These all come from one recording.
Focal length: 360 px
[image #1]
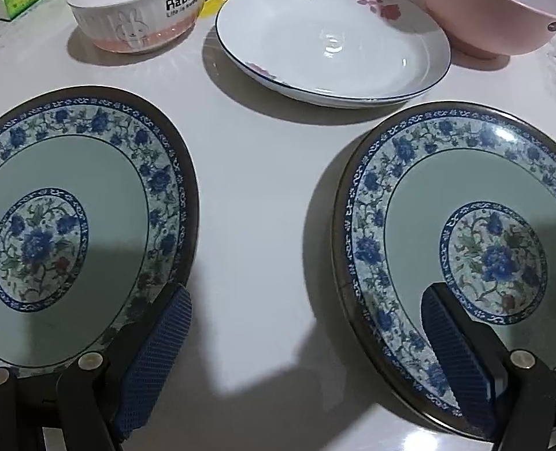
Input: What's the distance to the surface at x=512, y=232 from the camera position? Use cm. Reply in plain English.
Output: The camera is 17.3 cm from the surface at x=512, y=232.
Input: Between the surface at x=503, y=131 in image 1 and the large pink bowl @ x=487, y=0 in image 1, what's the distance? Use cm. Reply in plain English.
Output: Close to 9.8 cm.
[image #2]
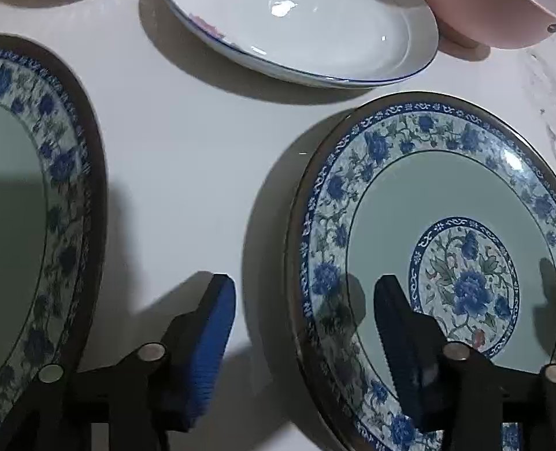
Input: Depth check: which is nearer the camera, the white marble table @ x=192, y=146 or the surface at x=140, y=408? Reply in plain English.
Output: Looks like the surface at x=140, y=408.
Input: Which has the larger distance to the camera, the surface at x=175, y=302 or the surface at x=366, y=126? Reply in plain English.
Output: Farther: the surface at x=366, y=126
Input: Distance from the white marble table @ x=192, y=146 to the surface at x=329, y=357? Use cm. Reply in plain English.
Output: It comes to 10.1 cm.
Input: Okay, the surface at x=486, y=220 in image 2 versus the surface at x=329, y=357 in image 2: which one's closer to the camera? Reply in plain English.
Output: The surface at x=329, y=357 in image 2 is nearer the lens.
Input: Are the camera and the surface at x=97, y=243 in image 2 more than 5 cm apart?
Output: Yes
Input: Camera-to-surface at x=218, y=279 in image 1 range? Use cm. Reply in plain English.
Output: Depth: 16.6 cm.
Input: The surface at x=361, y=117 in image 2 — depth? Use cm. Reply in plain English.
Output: Approximately 14.6 cm.
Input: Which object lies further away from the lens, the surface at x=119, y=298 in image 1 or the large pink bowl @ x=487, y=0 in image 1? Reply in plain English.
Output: It would be the large pink bowl @ x=487, y=0 in image 1.
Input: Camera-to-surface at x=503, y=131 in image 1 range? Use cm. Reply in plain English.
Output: Roughly 19.3 cm from the viewpoint.
